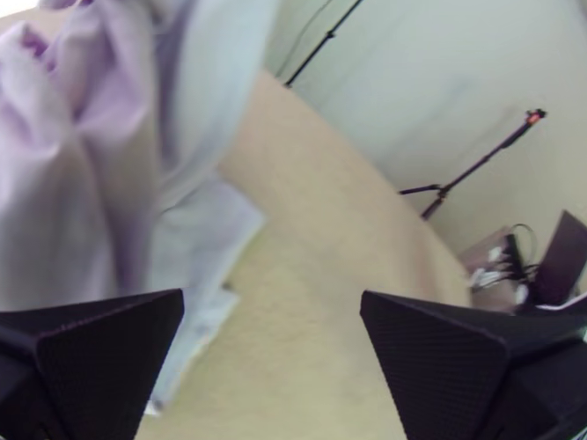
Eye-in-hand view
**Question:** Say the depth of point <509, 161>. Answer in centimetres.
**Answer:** Its depth is about 142.1 cm.

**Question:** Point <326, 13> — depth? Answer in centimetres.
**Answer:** It's 112.8 cm away.

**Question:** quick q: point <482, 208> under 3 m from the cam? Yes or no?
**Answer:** yes

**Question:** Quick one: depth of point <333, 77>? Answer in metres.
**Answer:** I'd estimate 1.525 m.

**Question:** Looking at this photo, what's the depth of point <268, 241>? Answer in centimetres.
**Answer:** Roughly 24.3 cm from the viewpoint.

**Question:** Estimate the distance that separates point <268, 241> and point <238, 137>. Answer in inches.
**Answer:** I get 4.5 in.

